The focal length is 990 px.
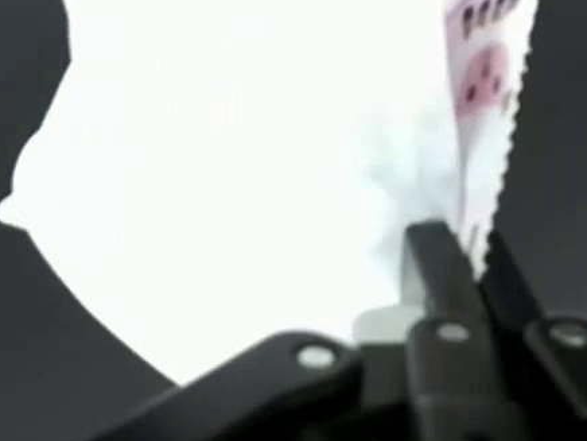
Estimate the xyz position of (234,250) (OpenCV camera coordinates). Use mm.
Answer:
(-10, 5, 172)

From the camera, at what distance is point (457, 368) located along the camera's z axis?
0.393ft

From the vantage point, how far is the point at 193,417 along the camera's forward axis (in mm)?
109

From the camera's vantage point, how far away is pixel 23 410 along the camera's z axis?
53.8 centimetres

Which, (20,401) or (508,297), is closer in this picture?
(508,297)

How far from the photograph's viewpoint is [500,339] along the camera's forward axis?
0.448 feet

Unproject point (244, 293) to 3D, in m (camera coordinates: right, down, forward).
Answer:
(-0.009, 0.013, 0.175)

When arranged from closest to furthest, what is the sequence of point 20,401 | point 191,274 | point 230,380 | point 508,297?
point 230,380 → point 508,297 → point 191,274 → point 20,401

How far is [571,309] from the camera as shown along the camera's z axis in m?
0.496

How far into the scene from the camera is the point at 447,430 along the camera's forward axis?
0.100 m

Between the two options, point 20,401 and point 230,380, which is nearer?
point 230,380

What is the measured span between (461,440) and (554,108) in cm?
36.8

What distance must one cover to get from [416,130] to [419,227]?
0.67 inches

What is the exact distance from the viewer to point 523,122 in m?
0.449

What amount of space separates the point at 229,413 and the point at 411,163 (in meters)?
0.065

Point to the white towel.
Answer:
[234, 57]

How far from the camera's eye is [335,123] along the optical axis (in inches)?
6.31

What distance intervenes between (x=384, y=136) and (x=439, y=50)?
0.054 feet
